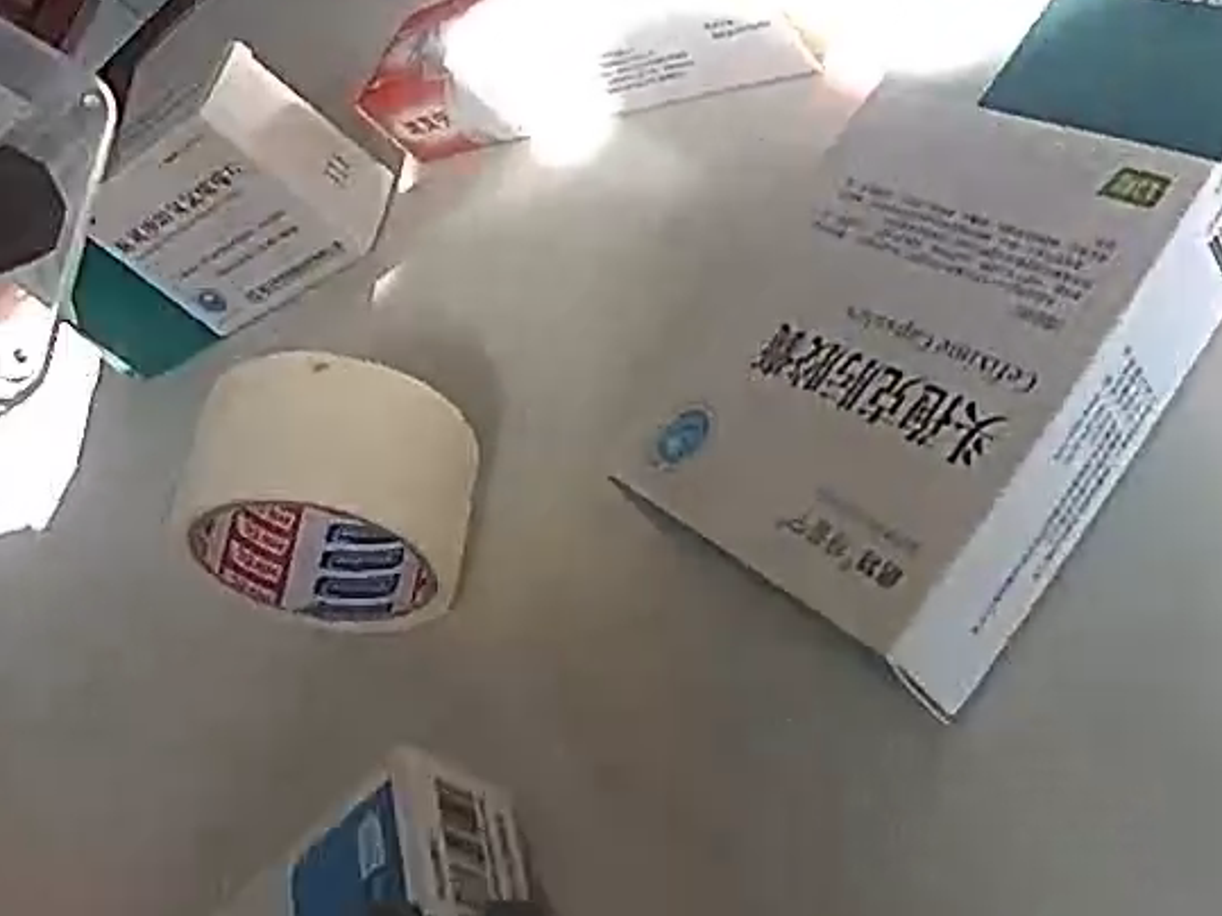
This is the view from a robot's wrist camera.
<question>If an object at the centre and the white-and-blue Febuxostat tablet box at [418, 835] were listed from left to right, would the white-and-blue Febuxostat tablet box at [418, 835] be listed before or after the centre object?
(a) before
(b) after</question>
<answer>(a) before</answer>
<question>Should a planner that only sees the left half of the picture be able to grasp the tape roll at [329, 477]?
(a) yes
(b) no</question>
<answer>(a) yes</answer>
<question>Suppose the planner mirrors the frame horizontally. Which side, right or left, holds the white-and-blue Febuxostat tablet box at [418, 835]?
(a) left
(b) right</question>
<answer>(b) right</answer>
